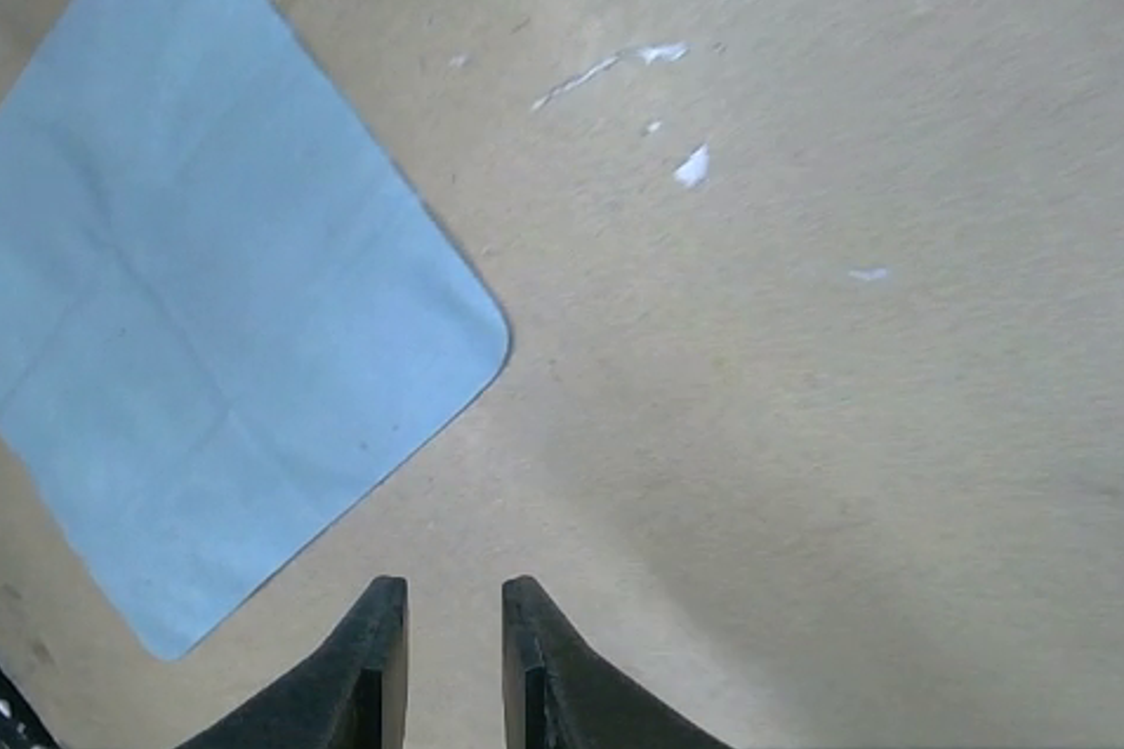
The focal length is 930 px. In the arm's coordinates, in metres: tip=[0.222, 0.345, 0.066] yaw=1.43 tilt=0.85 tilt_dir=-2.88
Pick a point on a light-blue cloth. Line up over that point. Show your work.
Light-blue cloth: pixel (206, 309)
Spot straight below the gripper: (554, 542)
Offset right in the picture: about -0.087 m
Offset up in the picture: about 0.050 m
Picture right, in the arm's axes = (cos(yaw), sin(yaw)) = (cos(1.43), sin(1.43)) = (0.140, 0.990)
Picture up, in the arm's axes = (-sin(yaw), cos(yaw)) = (-0.990, 0.140)
Move = offset right * picture right + offset up * picture up = -0.087 * (0.140, 0.990) + 0.050 * (-0.990, 0.140) = (-0.062, -0.079) m
Goal = tip + move = (0.222, 0.345) + (-0.062, -0.079) = (0.160, 0.266) m
Distance to move = sqrt((-0.062)^2 + (-0.079)^2) = 0.100 m
Lined up before moving (within 0.02 m)? 0.100 >= 0.02, so no
